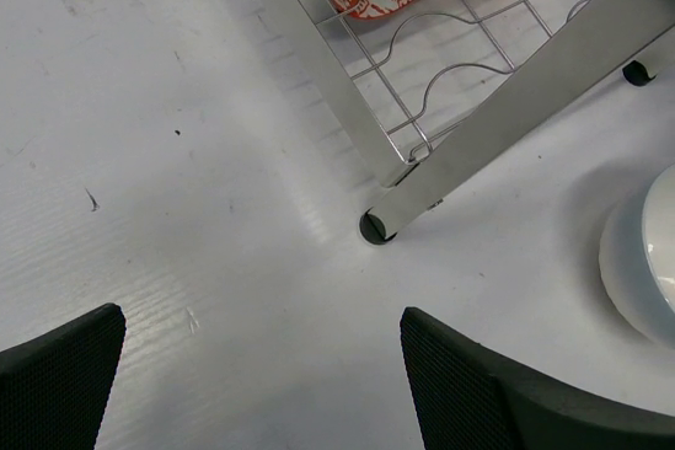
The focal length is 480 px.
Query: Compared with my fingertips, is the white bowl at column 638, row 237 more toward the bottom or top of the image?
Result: Top.
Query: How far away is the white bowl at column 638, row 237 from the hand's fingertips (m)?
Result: 0.233 meters.
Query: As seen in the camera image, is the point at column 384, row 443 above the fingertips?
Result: No.
